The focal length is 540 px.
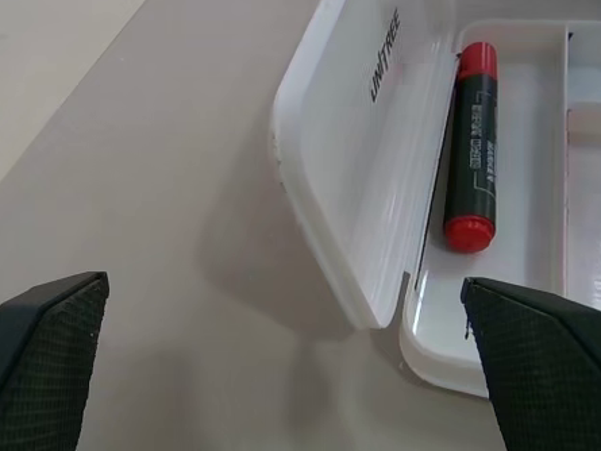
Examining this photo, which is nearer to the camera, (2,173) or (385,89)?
(385,89)

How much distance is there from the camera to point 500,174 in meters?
0.213

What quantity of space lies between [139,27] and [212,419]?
25.9 centimetres

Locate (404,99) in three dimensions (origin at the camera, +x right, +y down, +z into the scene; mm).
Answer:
(36, -44, 195)

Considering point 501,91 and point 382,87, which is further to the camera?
point 501,91

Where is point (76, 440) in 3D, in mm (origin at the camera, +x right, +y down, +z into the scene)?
(-35, 34, 80)

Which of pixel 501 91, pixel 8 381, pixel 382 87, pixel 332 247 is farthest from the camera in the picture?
pixel 501 91

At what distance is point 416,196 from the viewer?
0.180m

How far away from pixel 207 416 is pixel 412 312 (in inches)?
2.87

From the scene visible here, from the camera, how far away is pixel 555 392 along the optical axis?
0.075 meters

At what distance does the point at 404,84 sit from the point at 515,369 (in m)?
0.132

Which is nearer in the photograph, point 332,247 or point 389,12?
point 332,247

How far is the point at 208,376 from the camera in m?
0.175

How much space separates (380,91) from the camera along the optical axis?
0.171 m

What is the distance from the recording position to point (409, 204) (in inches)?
6.93

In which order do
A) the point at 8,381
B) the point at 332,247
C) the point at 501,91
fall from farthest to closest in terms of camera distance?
the point at 501,91
the point at 332,247
the point at 8,381

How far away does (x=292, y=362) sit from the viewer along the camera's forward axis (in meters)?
0.178

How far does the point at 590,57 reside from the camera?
25.0 cm

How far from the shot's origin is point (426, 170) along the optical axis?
0.189 m

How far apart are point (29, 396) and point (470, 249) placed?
156 mm

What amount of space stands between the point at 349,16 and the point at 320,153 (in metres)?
0.040

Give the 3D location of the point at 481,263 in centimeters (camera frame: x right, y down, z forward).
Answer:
(6.2, 1.4, 19.0)

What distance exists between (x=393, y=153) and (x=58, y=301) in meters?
0.128
